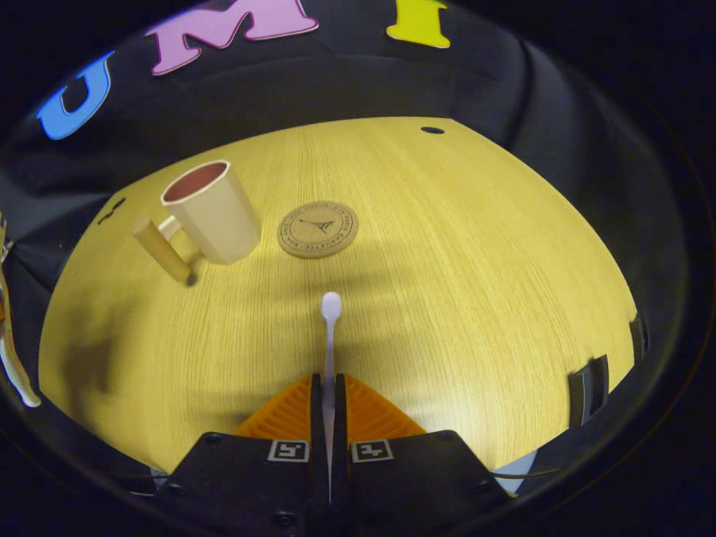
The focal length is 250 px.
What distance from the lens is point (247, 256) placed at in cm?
24.9

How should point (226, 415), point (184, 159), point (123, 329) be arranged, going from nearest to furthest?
point (226, 415)
point (123, 329)
point (184, 159)

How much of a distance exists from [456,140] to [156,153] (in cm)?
77.2

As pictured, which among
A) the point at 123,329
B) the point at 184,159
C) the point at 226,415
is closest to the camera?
the point at 226,415

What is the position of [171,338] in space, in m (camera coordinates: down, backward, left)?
(0.085, -0.183, 0.192)

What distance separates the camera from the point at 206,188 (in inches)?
6.59

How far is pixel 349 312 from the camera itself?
20.0cm

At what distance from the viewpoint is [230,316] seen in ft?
0.66

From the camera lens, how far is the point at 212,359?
0.17m

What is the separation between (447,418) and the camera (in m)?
0.14

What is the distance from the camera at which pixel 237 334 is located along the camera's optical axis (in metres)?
0.19

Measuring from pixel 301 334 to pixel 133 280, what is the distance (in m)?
0.29

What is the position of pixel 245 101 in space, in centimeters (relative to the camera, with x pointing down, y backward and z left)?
(-46.6, -38.9, 24.5)

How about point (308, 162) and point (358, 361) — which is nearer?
point (358, 361)

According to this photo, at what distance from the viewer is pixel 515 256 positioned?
0.23m

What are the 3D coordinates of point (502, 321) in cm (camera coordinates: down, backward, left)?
(5.1, -18.3, -13.2)

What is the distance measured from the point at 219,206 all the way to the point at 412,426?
0.24 m

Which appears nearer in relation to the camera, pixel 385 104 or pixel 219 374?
pixel 219 374

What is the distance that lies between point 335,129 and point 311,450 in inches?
24.44

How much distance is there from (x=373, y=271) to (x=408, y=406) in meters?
0.14

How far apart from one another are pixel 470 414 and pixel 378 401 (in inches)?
3.94

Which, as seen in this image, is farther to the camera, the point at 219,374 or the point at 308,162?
the point at 308,162

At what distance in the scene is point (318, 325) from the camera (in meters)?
0.19
